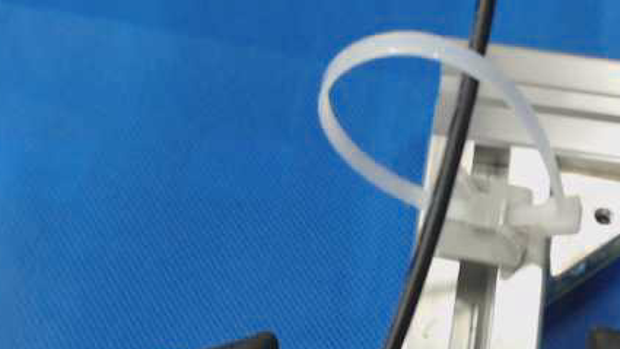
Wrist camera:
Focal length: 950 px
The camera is 0.21 m above the table.
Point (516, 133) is 0.03 m above the table.
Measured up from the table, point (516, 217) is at 0.04 m.
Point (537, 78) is 0.03 m above the table.
